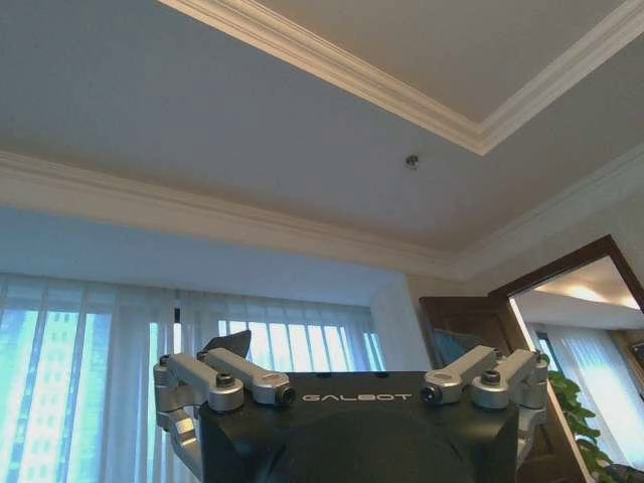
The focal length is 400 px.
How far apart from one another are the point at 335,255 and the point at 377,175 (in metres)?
0.590

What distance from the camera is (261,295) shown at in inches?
111.18

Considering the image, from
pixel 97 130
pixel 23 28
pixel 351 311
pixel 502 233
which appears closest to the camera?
pixel 23 28

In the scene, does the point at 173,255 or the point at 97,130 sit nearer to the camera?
the point at 97,130

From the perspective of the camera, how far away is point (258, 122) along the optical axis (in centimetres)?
169.5

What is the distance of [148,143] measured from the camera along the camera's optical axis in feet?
5.614

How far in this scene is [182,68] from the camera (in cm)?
141.6

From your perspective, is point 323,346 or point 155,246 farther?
point 323,346

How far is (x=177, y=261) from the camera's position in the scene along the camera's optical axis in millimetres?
2196

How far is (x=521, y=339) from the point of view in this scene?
272.2 cm

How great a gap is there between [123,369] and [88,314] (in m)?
0.396

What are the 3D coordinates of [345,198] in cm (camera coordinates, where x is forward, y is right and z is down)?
(231.0, 12.6, -27.0)

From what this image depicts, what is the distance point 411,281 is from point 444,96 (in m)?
1.346

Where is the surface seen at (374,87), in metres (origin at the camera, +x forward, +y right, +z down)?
(1.720, 0.221, -0.688)

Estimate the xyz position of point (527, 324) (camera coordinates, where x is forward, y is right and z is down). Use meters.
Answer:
(2.962, 1.532, 0.597)

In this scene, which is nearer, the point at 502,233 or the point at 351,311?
the point at 502,233

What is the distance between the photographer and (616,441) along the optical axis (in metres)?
2.515

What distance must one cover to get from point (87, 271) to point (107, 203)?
0.579m

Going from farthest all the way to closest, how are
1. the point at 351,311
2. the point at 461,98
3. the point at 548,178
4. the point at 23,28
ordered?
1. the point at 351,311
2. the point at 548,178
3. the point at 461,98
4. the point at 23,28

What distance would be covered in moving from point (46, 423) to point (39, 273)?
0.776 meters

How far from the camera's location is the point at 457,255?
326.8 cm

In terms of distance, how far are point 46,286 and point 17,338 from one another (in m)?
0.329

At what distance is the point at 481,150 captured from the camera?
2.145 metres
